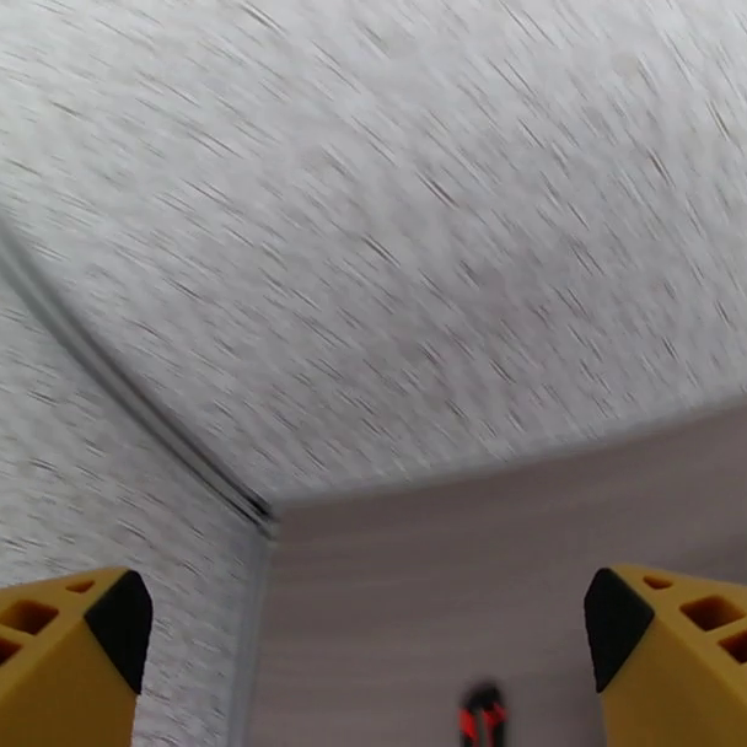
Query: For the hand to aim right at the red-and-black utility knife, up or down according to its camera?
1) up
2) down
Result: 2) down
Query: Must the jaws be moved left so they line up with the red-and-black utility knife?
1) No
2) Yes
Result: 1) No
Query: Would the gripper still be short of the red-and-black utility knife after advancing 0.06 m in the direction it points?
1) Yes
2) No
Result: 1) Yes
